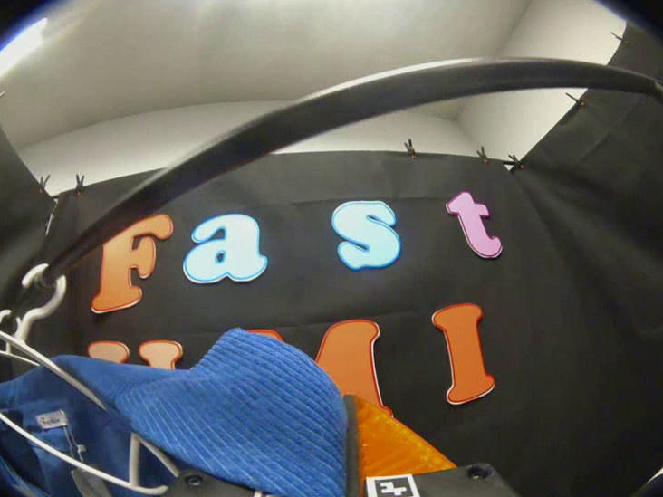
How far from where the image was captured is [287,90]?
1684 millimetres

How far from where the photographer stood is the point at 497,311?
68.4 cm

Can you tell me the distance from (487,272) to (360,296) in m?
0.392

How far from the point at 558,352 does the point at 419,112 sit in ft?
6.591

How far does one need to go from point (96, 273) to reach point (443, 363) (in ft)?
3.183

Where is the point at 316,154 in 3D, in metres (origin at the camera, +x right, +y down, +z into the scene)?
(-0.050, -0.368, 0.954)

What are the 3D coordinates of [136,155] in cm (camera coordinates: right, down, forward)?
(-115.1, -66.1, 137.6)

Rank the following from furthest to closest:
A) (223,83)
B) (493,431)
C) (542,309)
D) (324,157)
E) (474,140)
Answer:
(474,140)
(223,83)
(324,157)
(542,309)
(493,431)

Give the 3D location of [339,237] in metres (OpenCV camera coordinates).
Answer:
(0.020, -0.032, 0.757)

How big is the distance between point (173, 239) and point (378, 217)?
57.5 cm

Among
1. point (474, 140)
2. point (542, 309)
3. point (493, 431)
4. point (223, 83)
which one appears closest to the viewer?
point (493, 431)

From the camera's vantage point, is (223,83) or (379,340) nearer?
(379,340)

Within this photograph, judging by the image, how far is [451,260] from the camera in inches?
29.72

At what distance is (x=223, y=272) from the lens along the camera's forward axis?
2.234ft

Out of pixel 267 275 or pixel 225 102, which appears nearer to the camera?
pixel 267 275

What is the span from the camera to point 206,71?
1409 mm

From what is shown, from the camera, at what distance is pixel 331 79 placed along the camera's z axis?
1636 mm

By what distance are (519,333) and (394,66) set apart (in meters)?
1.855

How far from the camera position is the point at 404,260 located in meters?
0.736

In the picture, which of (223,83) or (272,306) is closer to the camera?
(272,306)

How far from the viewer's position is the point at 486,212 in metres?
0.878

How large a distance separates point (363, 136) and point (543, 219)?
1.174m

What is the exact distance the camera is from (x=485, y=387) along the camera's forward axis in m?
0.573
